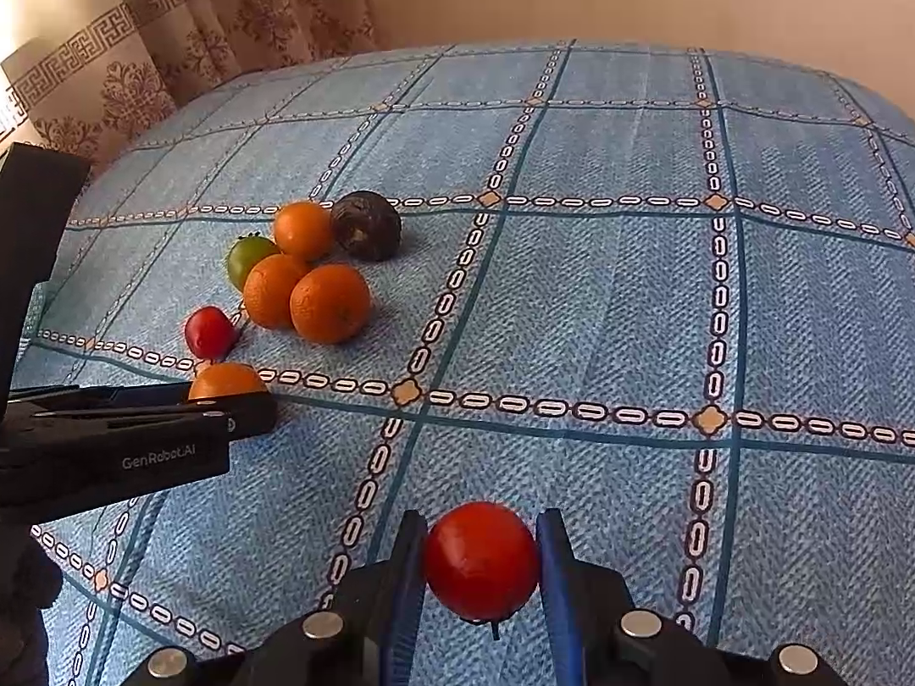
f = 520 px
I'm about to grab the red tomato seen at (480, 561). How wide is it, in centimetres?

2.7

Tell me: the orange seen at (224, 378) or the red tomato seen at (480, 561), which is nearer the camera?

red tomato

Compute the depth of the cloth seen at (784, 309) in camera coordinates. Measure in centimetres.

20.7

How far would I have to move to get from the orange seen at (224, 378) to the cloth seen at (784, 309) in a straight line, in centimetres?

25.3

